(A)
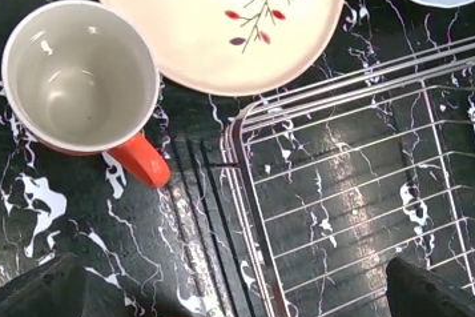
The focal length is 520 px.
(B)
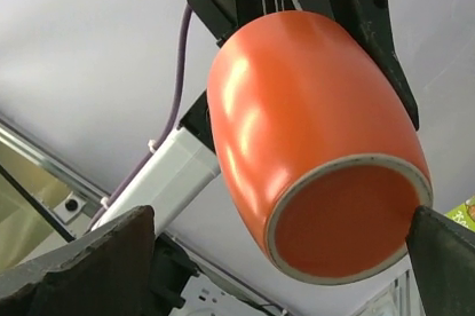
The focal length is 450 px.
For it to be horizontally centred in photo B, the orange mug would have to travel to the left.
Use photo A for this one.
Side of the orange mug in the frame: left.
